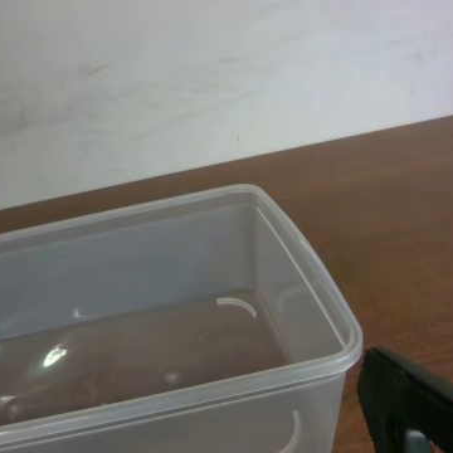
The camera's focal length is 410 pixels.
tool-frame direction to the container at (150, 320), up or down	Down
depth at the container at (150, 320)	361 millimeters
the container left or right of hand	Left
